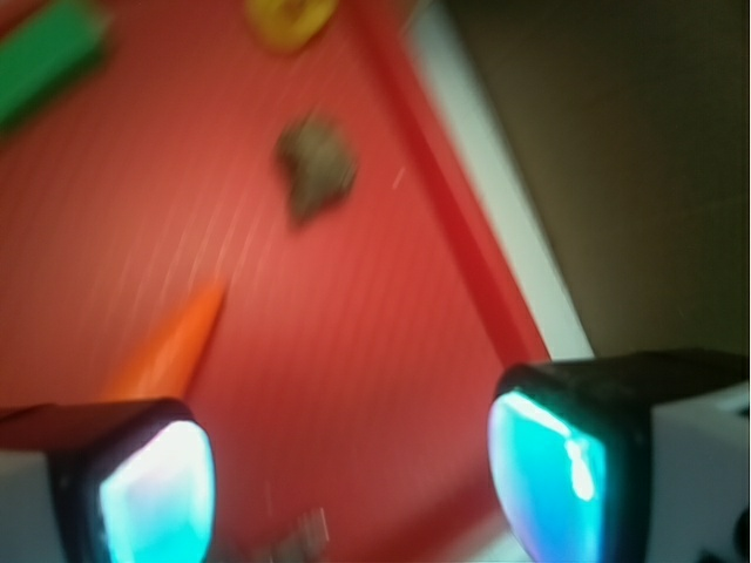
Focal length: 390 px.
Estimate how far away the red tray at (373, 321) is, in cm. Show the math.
True size ≈ 21.3 cm
Edges: (272, 55), (272, 535)
Size in pixels = 535 - 55 = 480 px
Depth = focal length × true size / size in pixels = 390 × 21.3 / 480 = 17.3 cm
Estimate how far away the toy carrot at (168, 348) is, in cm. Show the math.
True size ≈ 2.1 cm
Edges: (153, 334), (192, 371)
Size in pixels = √((192 - 153)² + (371 - 334)²) = 54 px
Depth = focal length × true size / size in pixels = 390 × 2.1 / 54 = 15.2 cm
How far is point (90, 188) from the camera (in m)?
0.152
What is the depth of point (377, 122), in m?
0.186
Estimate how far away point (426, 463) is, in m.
0.180
